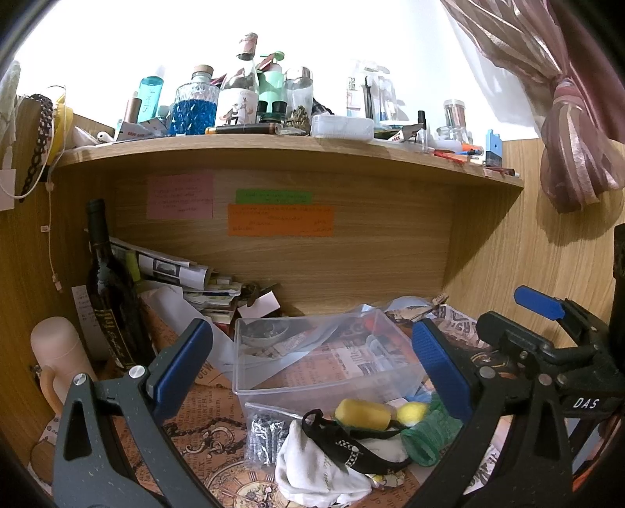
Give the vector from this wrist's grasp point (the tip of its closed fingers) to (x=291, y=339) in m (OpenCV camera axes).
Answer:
(-0.036, 0.123, 0.283)

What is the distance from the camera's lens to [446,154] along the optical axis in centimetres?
28.1

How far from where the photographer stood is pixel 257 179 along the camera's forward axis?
43.0 cm

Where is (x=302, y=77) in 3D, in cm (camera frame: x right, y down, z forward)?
(-1.5, -27.0, 29.9)

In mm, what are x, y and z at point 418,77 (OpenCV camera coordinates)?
(269, -441, 442)

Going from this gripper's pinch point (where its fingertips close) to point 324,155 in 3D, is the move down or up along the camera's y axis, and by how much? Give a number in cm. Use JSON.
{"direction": "up", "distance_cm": 14.7}

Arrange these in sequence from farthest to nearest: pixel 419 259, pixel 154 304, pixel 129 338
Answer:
1. pixel 419 259
2. pixel 154 304
3. pixel 129 338

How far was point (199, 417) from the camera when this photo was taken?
0.779 feet

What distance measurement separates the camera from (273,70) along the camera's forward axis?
1.046 feet

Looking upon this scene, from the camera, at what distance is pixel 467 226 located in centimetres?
47.6

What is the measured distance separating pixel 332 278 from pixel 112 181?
519 millimetres

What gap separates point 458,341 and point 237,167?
1.848ft

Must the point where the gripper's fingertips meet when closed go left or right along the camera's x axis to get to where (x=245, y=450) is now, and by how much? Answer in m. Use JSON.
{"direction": "left", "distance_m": 0.078}

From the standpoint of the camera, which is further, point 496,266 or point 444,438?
point 496,266

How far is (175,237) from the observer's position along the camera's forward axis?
421 millimetres

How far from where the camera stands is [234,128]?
0.213m

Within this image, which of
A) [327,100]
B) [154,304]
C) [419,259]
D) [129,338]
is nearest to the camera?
[129,338]

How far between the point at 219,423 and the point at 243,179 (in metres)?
0.405

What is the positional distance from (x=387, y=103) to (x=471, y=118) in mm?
256

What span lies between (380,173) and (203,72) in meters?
0.345

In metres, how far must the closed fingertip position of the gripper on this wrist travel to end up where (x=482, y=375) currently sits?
0.093

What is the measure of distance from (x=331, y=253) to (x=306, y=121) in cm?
28.5

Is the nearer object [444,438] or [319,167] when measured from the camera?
[444,438]

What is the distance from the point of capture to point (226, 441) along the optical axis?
0.209 meters

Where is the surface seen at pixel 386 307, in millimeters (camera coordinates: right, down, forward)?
(182, 134, 555)

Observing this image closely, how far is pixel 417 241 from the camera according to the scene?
1.733ft

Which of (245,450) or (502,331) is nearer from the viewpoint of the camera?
(502,331)
